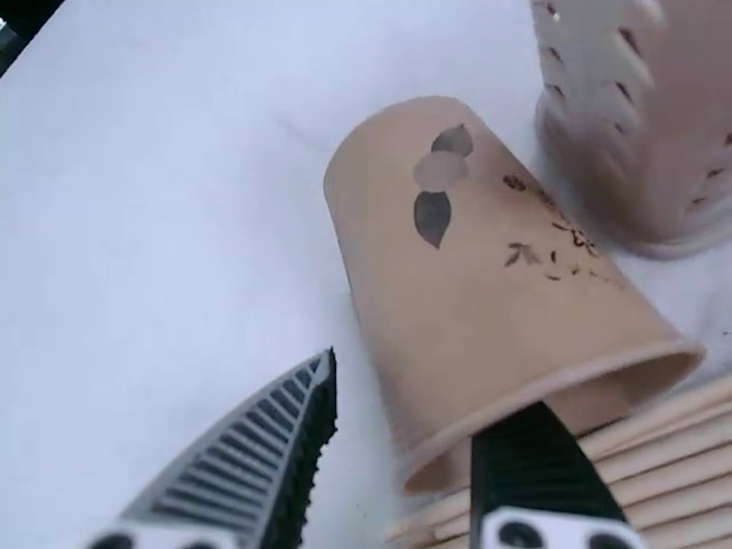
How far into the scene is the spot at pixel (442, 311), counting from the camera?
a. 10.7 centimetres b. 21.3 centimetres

a. 10.7 centimetres

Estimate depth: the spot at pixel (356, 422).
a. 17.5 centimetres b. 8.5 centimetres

a. 17.5 centimetres

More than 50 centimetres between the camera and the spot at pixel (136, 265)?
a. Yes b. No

b. No

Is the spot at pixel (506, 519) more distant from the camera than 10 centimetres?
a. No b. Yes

a. No

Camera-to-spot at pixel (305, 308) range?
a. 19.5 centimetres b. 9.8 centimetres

a. 19.5 centimetres

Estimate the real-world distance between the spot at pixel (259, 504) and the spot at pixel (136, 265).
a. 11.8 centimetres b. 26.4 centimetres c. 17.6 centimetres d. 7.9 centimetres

c. 17.6 centimetres

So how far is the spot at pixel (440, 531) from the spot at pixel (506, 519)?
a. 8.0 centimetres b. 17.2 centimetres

a. 8.0 centimetres

